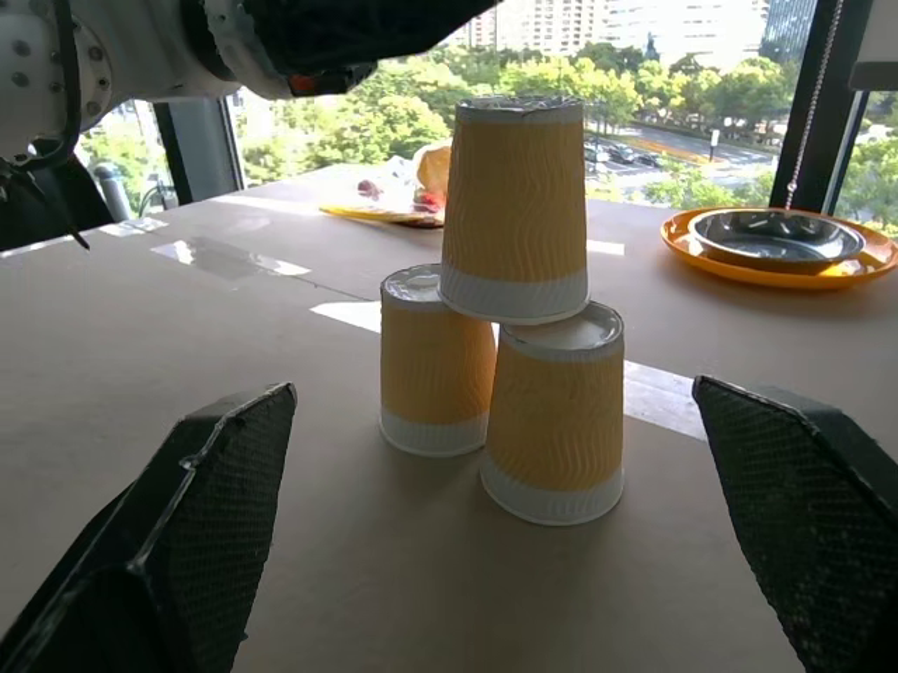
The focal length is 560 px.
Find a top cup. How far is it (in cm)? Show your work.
Location: (515, 209)
Endpoints: (513, 97), (513, 324)
Size in pixels = 324 - 97 = 227 px
True size ~ 8.7 cm
Depth = focal length * true size / size in pixels = 560 * 8.7 / 227 = 21.5 cm
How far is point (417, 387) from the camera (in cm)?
28.1
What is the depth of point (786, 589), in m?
0.07
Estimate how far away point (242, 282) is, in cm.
52.0
